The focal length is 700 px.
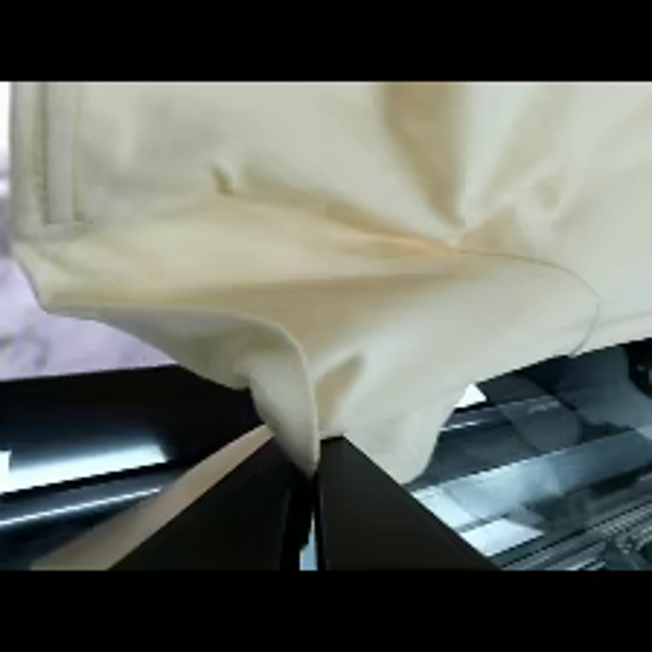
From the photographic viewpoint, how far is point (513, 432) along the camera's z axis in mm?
357

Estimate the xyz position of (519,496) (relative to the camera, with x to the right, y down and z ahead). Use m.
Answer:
(0.120, 0.089, 0.391)

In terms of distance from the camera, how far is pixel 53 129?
0.158 m

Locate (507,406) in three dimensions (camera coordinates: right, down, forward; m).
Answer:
(0.100, 0.034, 0.343)

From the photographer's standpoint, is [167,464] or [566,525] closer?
[167,464]

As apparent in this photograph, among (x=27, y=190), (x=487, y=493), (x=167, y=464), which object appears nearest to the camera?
(x=27, y=190)

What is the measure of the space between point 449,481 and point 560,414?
0.267 ft

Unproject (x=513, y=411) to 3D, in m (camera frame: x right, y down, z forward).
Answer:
(0.104, 0.037, 0.349)

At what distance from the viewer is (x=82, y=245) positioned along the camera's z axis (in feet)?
0.574

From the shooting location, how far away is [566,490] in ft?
1.395

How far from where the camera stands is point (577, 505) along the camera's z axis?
0.448 m

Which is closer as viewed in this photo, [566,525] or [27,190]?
[27,190]

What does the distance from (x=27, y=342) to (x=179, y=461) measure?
0.228 feet

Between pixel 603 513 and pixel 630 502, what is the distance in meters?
0.034

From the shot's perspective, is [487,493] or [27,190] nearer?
[27,190]

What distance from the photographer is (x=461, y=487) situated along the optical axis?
13.70 inches

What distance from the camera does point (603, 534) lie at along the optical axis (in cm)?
49.1

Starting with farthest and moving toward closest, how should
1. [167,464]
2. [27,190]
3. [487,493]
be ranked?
[487,493] → [167,464] → [27,190]

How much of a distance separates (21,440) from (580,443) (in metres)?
0.320

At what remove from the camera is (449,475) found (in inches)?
13.40

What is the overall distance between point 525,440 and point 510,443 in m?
0.012

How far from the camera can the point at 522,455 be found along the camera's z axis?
372mm
